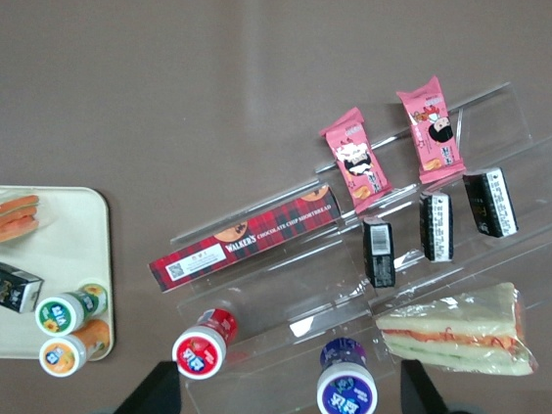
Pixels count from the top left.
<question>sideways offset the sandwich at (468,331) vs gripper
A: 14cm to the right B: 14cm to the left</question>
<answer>A</answer>
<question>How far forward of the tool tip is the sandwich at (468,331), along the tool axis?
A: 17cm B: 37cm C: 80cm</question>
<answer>A</answer>
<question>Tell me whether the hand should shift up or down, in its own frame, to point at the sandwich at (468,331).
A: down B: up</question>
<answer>A</answer>
